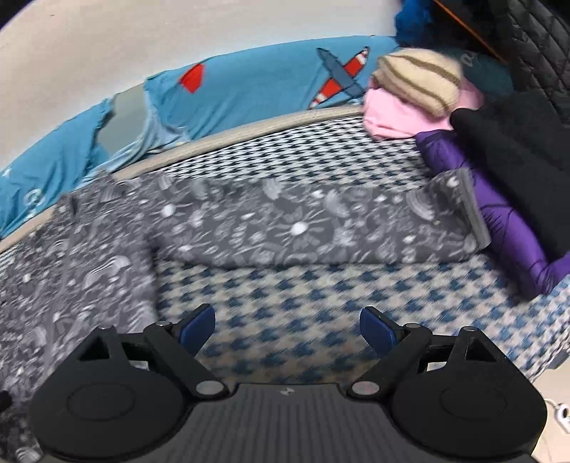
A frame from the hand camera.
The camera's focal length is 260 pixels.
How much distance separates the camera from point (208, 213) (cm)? about 32.0cm
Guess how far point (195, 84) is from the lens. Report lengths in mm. about 419mm
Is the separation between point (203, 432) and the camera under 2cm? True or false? false
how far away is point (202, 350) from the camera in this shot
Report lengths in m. about 0.208m
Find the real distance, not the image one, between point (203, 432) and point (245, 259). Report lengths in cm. about 22.0cm
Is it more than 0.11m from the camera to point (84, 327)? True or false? true
